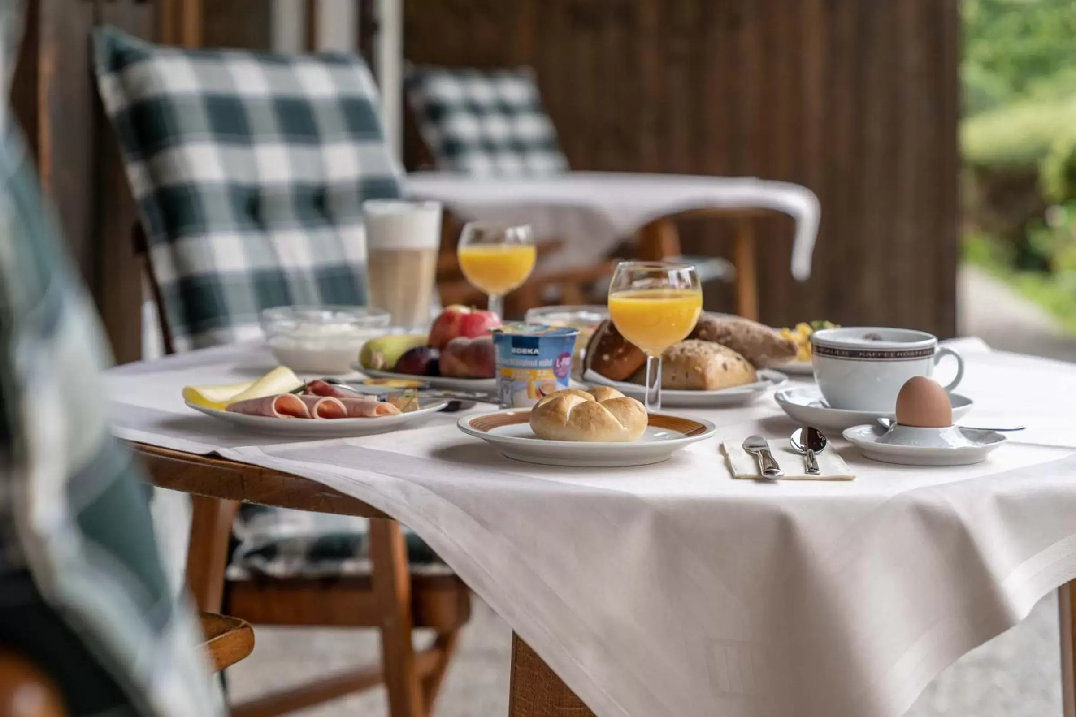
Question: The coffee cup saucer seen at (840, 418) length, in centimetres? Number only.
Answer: 17

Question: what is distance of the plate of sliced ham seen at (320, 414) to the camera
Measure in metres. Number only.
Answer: 1.68

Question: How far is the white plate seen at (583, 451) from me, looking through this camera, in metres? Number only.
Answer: 1.56

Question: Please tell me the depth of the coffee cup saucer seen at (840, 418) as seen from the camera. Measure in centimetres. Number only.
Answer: 170

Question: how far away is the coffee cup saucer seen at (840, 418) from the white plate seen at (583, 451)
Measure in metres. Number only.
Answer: 0.27

